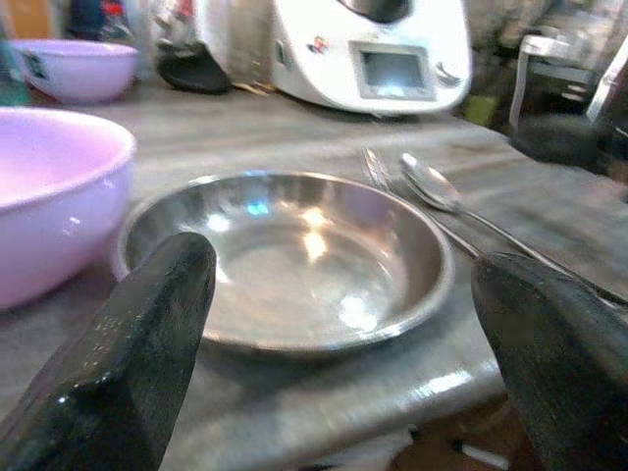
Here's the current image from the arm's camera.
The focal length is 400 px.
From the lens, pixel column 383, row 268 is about 0.220 m away.
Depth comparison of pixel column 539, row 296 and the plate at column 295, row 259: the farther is the plate at column 295, row 259.
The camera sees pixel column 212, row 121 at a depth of 0.478 m.
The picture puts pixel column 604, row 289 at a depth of 0.228 m.
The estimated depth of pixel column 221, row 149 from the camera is 0.388 m.
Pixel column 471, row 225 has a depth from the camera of 0.289 m.
